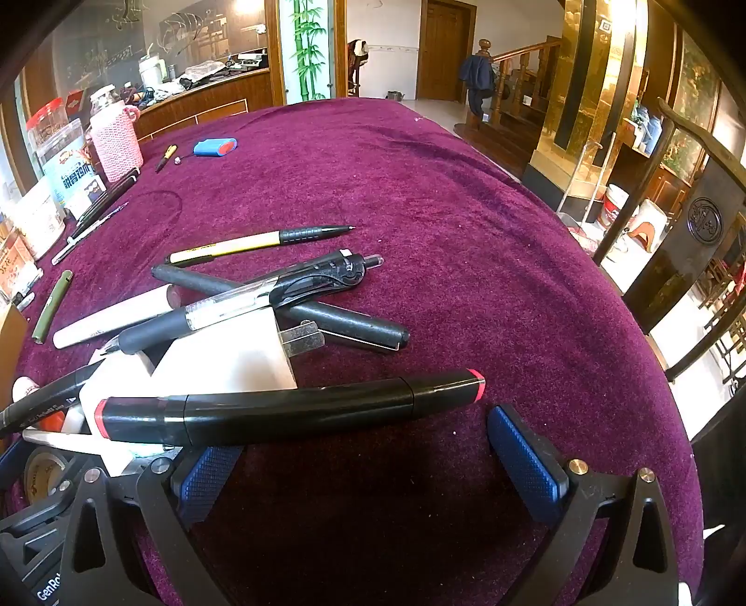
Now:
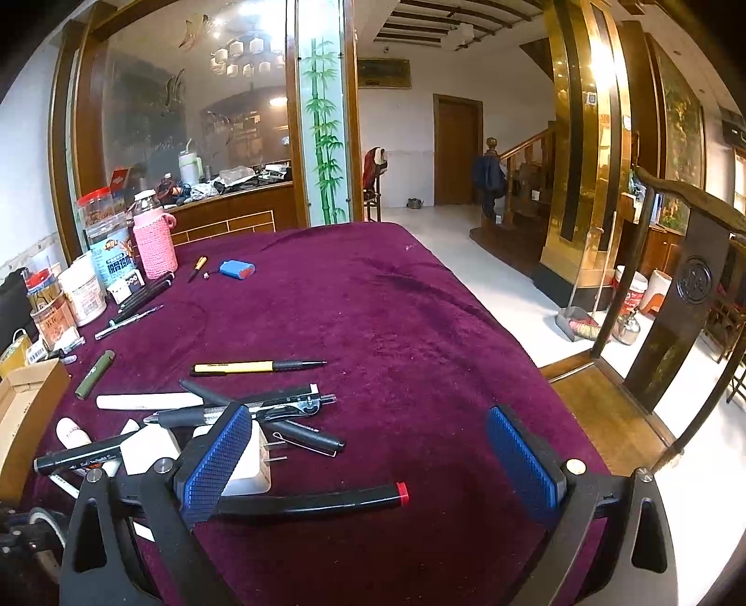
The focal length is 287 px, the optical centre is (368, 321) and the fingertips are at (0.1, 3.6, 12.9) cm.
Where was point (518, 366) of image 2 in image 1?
[576, 250]
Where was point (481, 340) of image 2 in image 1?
[533, 215]
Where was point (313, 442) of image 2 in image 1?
[362, 331]
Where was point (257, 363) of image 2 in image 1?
[256, 237]
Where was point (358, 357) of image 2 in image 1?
[392, 222]
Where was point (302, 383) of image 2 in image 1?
[326, 253]
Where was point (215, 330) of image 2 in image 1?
[193, 211]
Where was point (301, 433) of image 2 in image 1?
[341, 319]
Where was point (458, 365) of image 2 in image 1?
[515, 239]
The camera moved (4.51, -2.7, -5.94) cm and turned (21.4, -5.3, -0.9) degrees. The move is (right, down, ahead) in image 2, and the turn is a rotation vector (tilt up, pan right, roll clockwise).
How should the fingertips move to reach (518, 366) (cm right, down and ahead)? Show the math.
Match in image 1: (576, 250)
Lens distortion: too large to triangulate
Depth ≈ 22.5 cm
Right of the camera ≈ 13.2 cm
Down from the camera ≈ 4.0 cm
From the fingertips = (right, down, depth) - fingertips = (13.2, 4.0, 22.5) - (0.1, 3.6, 12.9) = (13.1, 0.4, 9.6) cm
Would the fingertips close on that exact spot? no
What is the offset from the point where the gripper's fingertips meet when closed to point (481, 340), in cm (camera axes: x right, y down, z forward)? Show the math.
Match in image 1: (533, 215)
Lens distortion: too large to triangulate
Depth ≈ 25.7 cm
Right of the camera ≈ 10.8 cm
Down from the camera ≈ 1.8 cm
From the fingertips = (right, down, depth) - fingertips = (10.8, 1.8, 25.7) - (0.1, 3.6, 12.9) = (10.7, -1.8, 12.8) cm
Would the fingertips close on that exact spot? no
